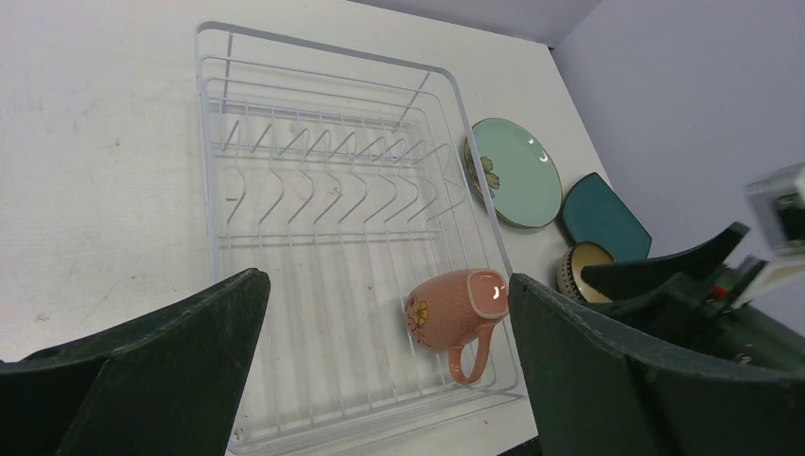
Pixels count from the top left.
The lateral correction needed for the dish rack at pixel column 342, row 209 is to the left.
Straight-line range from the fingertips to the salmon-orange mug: 0.258 meters.
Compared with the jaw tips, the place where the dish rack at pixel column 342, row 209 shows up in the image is higher.
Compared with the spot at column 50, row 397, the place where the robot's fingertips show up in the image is higher.
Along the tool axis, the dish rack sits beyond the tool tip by 0.265 meters.
